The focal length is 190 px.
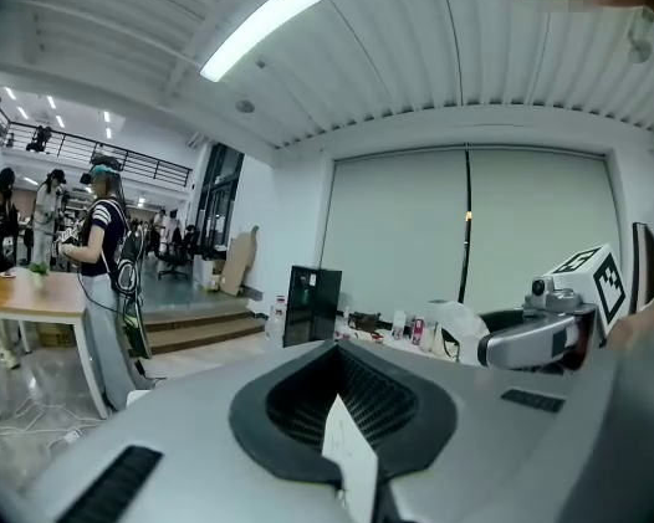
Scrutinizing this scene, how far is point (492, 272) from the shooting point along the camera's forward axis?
1522 mm

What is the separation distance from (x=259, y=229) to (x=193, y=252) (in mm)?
3736

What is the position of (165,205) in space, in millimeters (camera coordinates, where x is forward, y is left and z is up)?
(5488, 5874, 1934)

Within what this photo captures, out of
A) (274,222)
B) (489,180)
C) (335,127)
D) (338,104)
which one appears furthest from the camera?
(274,222)

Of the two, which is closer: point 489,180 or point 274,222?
point 489,180

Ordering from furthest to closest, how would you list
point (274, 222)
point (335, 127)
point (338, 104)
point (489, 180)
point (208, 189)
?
point (208, 189), point (274, 222), point (335, 127), point (338, 104), point (489, 180)

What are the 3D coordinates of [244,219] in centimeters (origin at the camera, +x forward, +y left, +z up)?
(354.6, 166.2, 83.2)

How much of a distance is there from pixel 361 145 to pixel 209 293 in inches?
131.36

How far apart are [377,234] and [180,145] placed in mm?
7385

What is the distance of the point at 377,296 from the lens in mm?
2226

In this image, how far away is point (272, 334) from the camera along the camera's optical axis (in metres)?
2.048

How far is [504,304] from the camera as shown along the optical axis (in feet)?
4.733

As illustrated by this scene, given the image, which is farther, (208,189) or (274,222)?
(208,189)

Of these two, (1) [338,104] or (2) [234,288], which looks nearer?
(1) [338,104]

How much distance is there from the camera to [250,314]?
2897 millimetres

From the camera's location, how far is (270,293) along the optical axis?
2967 millimetres

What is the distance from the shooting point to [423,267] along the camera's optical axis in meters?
1.941

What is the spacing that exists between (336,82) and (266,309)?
3.214m

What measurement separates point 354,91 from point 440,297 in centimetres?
242.3

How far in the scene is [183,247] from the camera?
3420 millimetres

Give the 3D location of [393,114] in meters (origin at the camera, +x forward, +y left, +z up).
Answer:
(1.807, -0.793, 1.769)

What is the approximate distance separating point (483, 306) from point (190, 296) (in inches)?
155.12

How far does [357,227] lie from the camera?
2398mm
